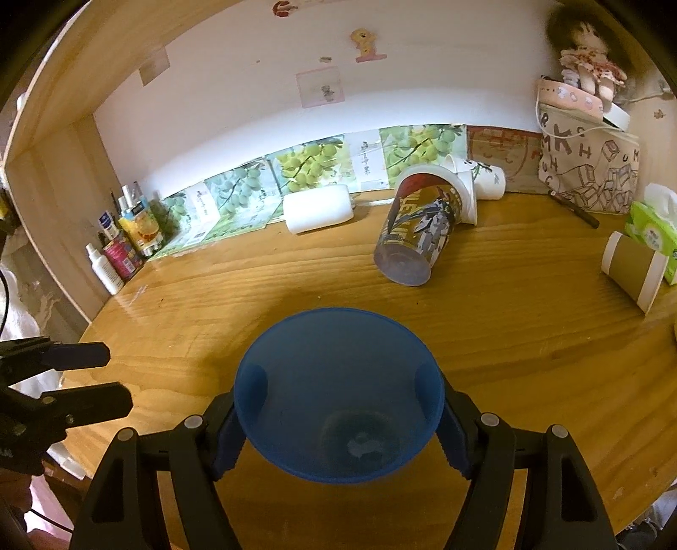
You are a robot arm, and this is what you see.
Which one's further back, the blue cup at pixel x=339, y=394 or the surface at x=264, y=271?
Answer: The surface at x=264, y=271.
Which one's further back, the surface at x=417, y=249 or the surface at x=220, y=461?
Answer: The surface at x=417, y=249.
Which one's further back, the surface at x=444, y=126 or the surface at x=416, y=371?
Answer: The surface at x=444, y=126.
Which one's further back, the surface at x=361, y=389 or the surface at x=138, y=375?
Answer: The surface at x=138, y=375.
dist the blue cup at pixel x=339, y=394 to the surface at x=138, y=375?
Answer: About 28.1 centimetres.
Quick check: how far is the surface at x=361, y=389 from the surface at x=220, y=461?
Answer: About 6.8 centimetres.
